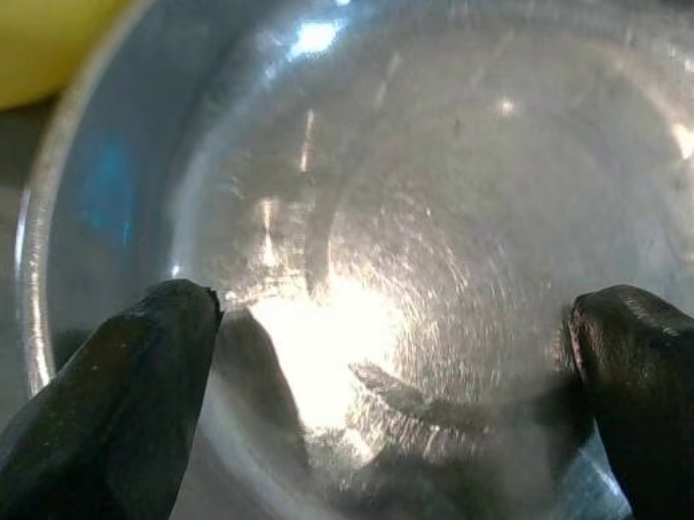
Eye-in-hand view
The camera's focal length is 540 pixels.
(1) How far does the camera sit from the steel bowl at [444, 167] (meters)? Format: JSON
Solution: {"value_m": 0.122}
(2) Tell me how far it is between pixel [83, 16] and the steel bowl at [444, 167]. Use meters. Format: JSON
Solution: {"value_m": 0.083}
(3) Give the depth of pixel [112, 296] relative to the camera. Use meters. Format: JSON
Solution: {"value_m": 0.111}
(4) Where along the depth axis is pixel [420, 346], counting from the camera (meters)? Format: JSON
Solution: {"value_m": 0.111}
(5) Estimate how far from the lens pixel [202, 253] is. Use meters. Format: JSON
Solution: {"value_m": 0.122}
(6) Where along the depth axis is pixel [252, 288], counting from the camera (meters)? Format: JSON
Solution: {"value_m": 0.117}
